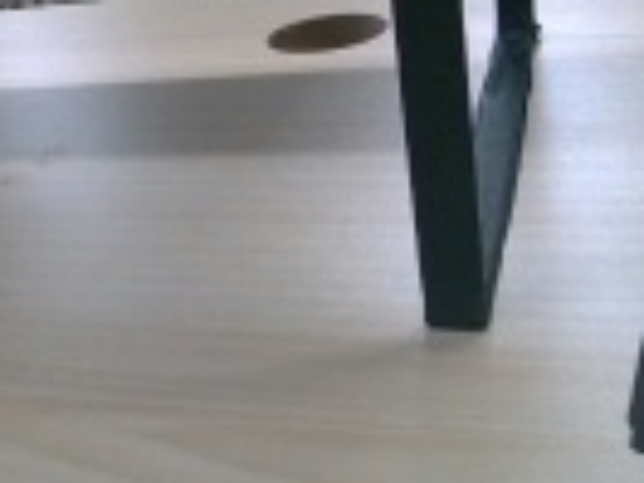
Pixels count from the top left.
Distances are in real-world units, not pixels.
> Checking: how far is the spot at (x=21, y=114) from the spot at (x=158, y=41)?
0.105m
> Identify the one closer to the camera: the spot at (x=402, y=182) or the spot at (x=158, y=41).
the spot at (x=402, y=182)
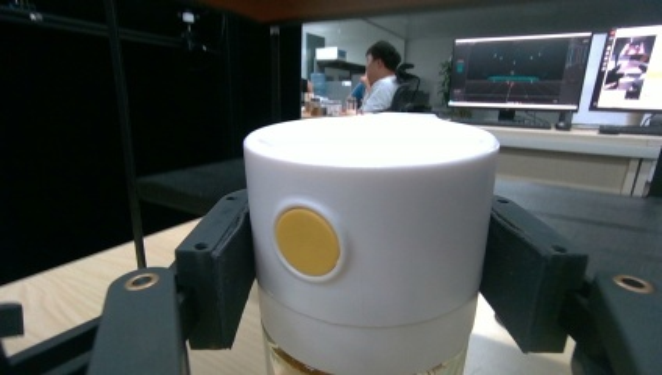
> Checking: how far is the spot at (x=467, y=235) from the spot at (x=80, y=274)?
0.483m
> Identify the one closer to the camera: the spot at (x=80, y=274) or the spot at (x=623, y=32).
the spot at (x=80, y=274)
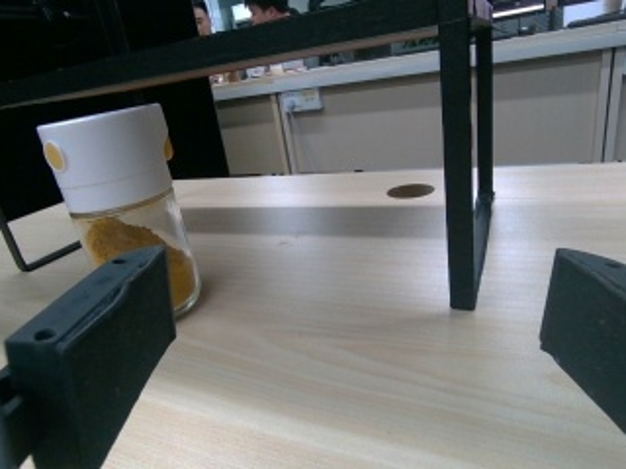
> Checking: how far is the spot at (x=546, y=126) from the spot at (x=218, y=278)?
1.220m
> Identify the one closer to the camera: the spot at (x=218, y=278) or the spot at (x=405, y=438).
the spot at (x=405, y=438)
